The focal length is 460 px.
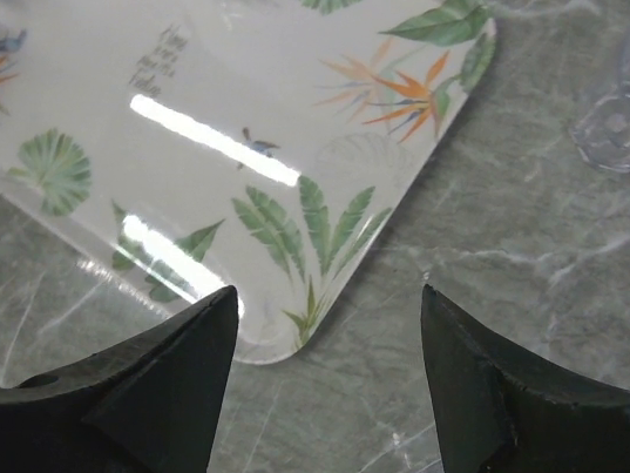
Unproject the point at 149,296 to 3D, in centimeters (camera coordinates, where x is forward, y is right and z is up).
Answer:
(34.6, -12.1, -4.4)

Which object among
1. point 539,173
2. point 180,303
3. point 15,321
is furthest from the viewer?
point 15,321

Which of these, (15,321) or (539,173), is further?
(15,321)

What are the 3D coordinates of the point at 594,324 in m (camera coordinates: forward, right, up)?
(0.299, 0.189, -0.060)

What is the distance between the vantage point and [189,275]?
343mm

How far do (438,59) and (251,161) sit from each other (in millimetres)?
154

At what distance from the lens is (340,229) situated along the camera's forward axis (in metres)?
0.328

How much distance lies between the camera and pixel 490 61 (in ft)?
1.072

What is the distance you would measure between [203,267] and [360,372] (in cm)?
13.6

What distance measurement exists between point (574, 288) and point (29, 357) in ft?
1.327

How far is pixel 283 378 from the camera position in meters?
0.330

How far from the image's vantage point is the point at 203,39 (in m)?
0.356

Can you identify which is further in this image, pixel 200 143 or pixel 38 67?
pixel 38 67

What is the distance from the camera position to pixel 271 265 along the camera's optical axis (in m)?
0.334

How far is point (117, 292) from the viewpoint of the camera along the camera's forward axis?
1.172ft

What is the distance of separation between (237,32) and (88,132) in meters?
0.138

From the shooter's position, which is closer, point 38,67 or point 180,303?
point 180,303

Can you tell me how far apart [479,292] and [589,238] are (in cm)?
8.4

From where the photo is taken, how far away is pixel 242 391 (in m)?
0.334

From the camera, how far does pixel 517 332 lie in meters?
0.306

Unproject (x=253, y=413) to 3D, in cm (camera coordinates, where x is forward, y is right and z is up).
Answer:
(33.1, -4.3, -12.7)

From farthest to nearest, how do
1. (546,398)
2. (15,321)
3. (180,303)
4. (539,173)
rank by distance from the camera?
(15,321) > (180,303) > (539,173) > (546,398)

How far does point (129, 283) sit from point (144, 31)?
0.638 ft
